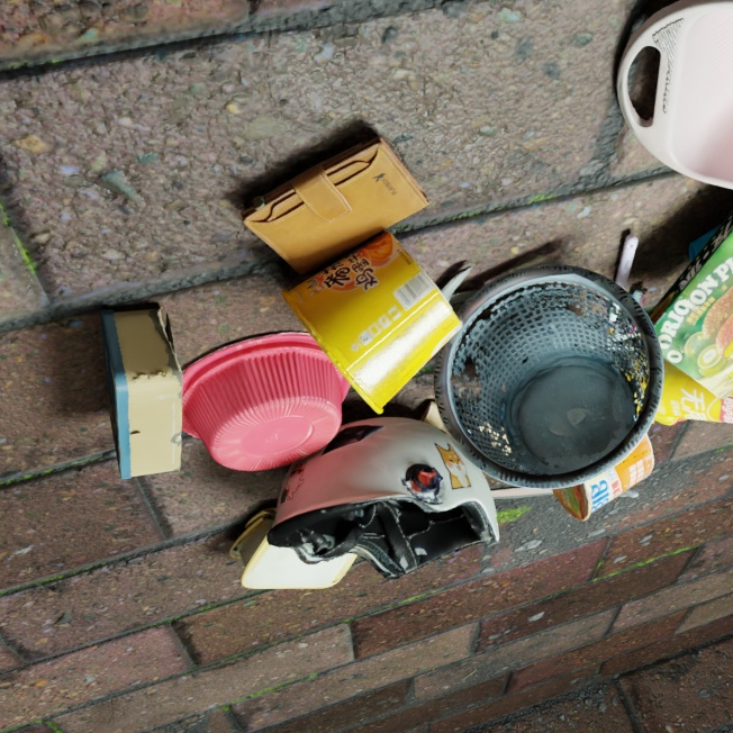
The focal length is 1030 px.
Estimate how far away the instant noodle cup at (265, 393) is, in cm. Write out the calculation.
Opposite edges: (181, 394), (347, 394)
True size ≈ 16.8 cm
Size in pixels = 347 - 181 = 166 px
Depth = focal length · true size / size in pixels = 1030 · 16.8 / 166 = 104.2 cm
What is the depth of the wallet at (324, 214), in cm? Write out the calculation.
Opposite edges: (265, 244), (404, 164)
True size ≈ 13.1 cm
Size in pixels = √((404 - 265)² + (244 - 164)²) = 160 px
Depth = focal length · true size / size in pixels = 1030 · 13.1 / 160 = 84.3 cm
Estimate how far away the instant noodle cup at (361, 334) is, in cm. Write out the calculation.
Opposite edges: (326, 266), (417, 373)
True size ≈ 12.4 cm
Size in pixels = √((417 - 326)² + (373 - 266)²) = 140 px
Depth = focal length · true size / size in pixels = 1030 · 12.4 / 140 = 91.2 cm
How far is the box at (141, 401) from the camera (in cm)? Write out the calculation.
Opposite edges: (137, 305), (155, 474)
True size ≈ 15.2 cm
Size in pixels = √((155 - 137)² + (474 - 305)²) = 170 px
Depth = focal length · true size / size in pixels = 1030 · 15.2 / 170 = 92.1 cm
